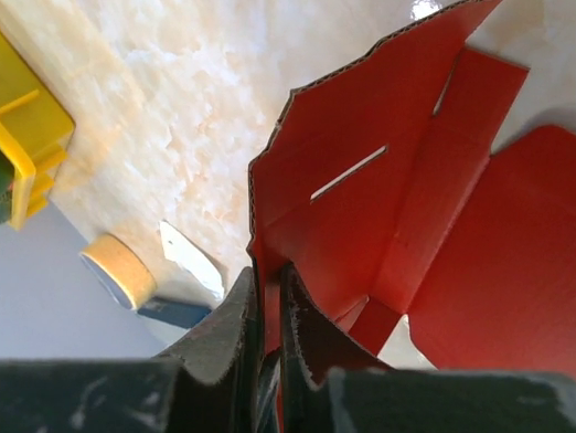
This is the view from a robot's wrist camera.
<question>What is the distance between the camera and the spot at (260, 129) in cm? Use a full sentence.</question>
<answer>The range from the camera to the spot at (260, 129) is 22 centimetres.</answer>
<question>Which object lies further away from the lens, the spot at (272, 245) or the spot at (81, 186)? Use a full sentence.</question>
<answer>Depth comparison of the spot at (272, 245) and the spot at (81, 186): the farther is the spot at (81, 186).</answer>
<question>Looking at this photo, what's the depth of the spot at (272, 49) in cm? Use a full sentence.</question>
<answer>The camera sees the spot at (272, 49) at a depth of 18 centimetres.</answer>
